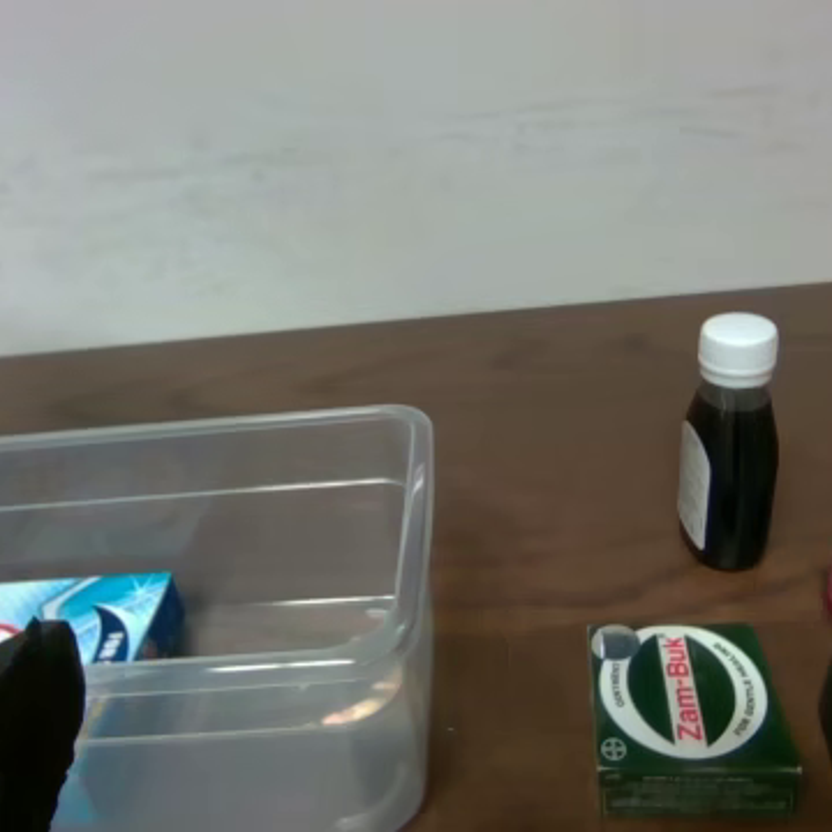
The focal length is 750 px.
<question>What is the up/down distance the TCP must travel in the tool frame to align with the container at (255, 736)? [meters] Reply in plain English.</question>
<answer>In end-effector coordinates, the vertical delta from the gripper's pointing axis to the container at (255, 736) is 0.09 m down.</answer>
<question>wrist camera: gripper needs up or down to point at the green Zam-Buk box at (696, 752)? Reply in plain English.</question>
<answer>From the wrist cam's viewpoint, getting the tool on the green Zam-Buk box means going down.</answer>
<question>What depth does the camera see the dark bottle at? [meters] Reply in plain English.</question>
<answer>The estimated depth of the dark bottle from the camera is 0.31 m.</answer>
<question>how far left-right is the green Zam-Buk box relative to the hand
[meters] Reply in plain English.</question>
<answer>Taken left-right from the claw, the green Zam-Buk box is located 0.08 m to the right.</answer>
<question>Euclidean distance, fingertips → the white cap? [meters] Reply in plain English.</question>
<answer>Measured at the fingertips, my distance to the white cap is 0.23 m.</answer>
